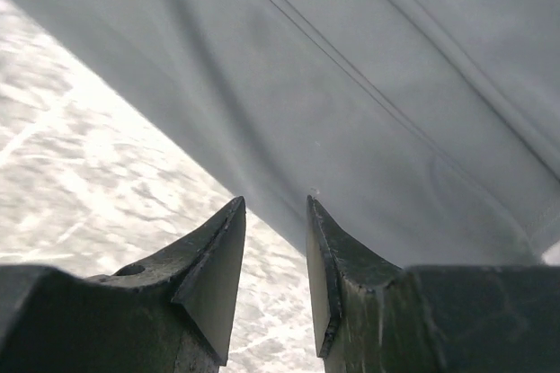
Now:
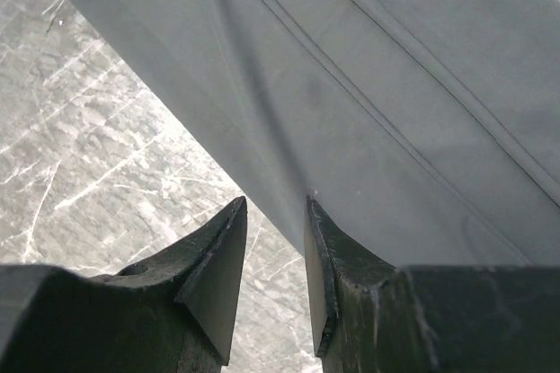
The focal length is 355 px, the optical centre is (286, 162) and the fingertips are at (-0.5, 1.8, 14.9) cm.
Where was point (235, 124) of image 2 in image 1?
[165, 73]
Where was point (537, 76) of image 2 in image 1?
out of view
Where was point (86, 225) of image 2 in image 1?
out of view
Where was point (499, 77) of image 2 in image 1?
[465, 2]
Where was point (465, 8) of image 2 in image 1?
out of view
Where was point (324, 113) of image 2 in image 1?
[271, 54]
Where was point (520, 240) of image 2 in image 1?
[487, 179]
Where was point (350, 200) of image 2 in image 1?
[308, 154]
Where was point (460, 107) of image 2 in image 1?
[424, 38]
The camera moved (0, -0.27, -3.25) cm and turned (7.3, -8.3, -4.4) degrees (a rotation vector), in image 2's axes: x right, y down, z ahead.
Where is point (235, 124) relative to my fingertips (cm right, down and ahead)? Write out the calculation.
In image 1: (165, 73)
Lens distortion: small
Without the rotation = (165, 73) rotated by (-7.3, 8.3, 4.4) degrees = (227, 116)
Parallax in x = 227 - 235 = -8 px, too small to triangulate
Depth ≈ 27.9 cm
Right of the camera = (x - centre x) * depth / focal length = (235 - 286) * 27.9 / 355 = -4.0 cm
Down from the camera = (y - centre y) * depth / focal length = (124 - 162) * 27.9 / 355 = -3.0 cm
Offset = (right, down, depth) - fingertips = (-4.0, -3.0, 27.9) - (-0.5, 1.8, 14.9) = (-3.5, -4.8, 13.0) cm
Between the fingers? no
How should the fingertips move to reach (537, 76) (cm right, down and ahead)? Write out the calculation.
In image 1: out of view, so can't triangulate
Depth ≈ 22.1 cm
Right of the camera ≈ 15.8 cm
Down from the camera ≈ -5.4 cm
Offset = (right, down, depth) - fingertips = (15.8, -5.4, 22.1) - (-0.5, 1.8, 14.9) = (16.3, -7.2, 7.2) cm
Between the fingers? no
